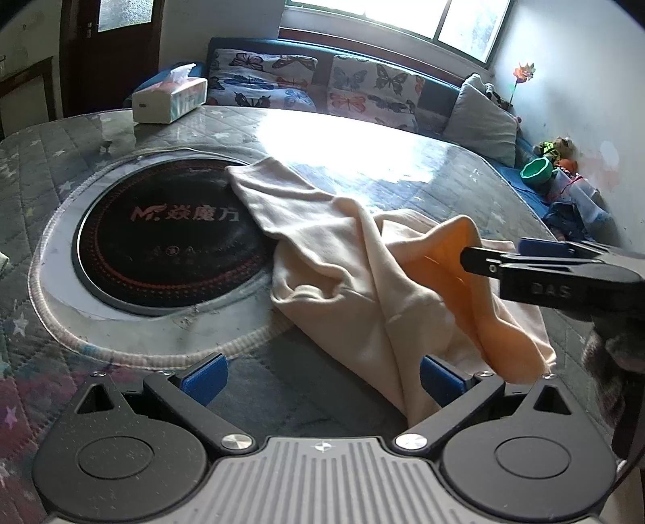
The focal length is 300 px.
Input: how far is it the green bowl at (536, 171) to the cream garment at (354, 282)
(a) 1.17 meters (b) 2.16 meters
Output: b
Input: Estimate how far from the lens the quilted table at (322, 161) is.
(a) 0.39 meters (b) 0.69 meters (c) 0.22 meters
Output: a
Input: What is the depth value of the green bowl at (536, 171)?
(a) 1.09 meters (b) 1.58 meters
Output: b
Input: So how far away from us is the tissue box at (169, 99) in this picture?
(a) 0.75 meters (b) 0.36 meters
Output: b
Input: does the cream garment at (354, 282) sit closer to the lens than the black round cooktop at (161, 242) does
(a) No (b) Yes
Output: b
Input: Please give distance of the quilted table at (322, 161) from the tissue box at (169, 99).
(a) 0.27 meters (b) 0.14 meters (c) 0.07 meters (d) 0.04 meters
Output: a
